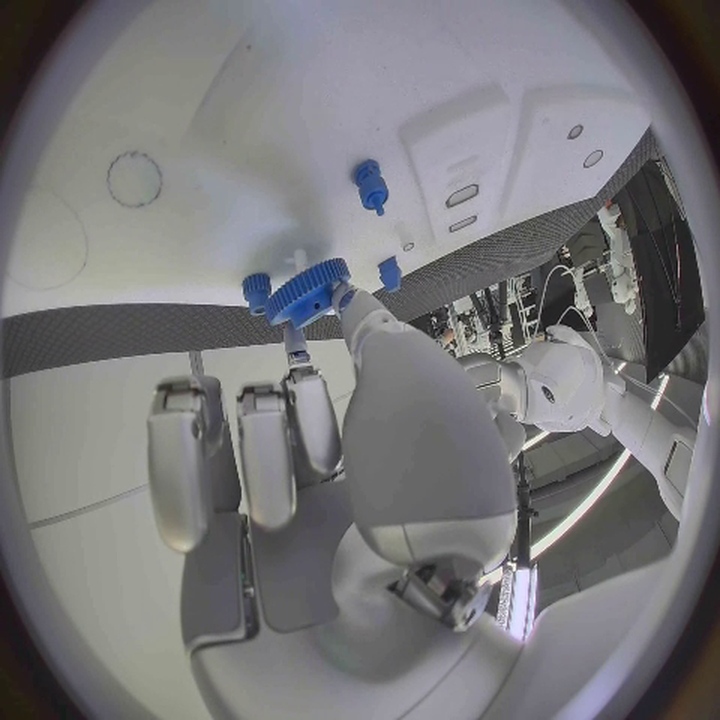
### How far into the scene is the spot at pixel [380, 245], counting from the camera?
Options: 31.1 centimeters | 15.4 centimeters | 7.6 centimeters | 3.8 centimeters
15.4 centimeters

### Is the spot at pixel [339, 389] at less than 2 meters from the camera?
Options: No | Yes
Yes

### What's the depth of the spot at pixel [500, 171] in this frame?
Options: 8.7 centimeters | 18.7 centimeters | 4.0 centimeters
8.7 centimeters

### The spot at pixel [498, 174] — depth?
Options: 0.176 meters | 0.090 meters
0.090 meters

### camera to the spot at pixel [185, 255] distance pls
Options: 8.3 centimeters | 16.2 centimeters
8.3 centimeters

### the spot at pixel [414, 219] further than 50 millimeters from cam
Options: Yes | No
Yes

